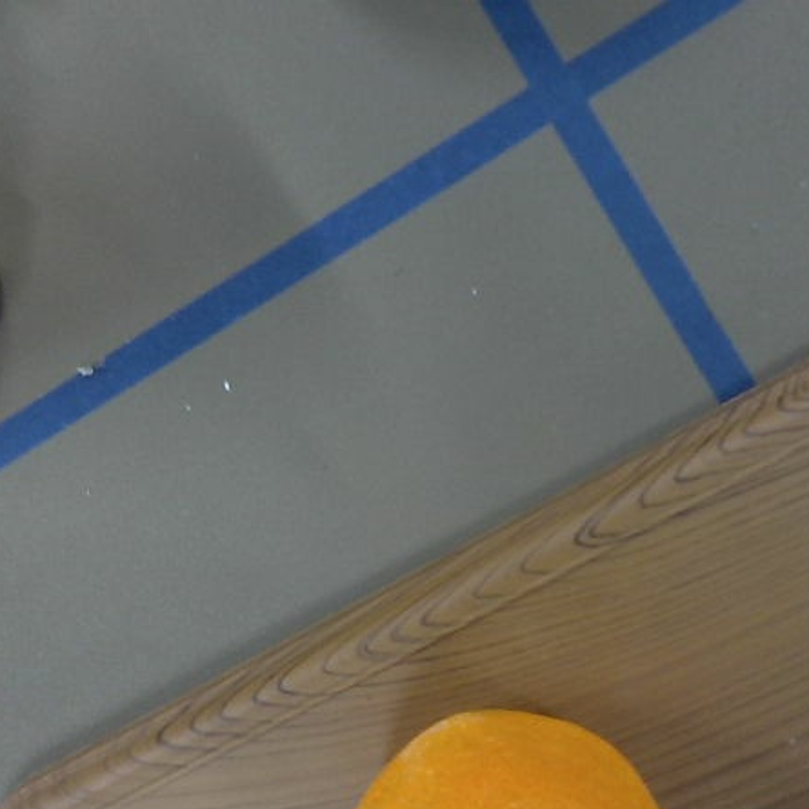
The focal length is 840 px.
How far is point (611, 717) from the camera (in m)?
0.203
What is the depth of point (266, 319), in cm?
21.3
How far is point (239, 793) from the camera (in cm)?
20.9
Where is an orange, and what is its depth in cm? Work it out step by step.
Location: (497, 789)
Opposite edges: (368, 790), (648, 790)
Span in pixels = 648 - 368 = 280 px
Actual span ≈ 5.9 cm
Distance from the camera = focal length × actual span / span in pixels = 840 × 5.9 / 280 = 17.7 cm
